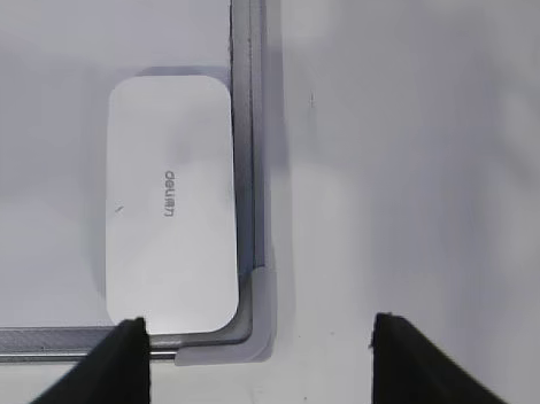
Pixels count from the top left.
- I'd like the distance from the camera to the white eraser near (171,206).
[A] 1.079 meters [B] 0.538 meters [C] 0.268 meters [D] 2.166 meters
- C
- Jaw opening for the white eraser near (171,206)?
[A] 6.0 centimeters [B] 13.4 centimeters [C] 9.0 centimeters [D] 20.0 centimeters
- A
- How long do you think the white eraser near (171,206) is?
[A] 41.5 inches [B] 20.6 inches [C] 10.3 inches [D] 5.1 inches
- D
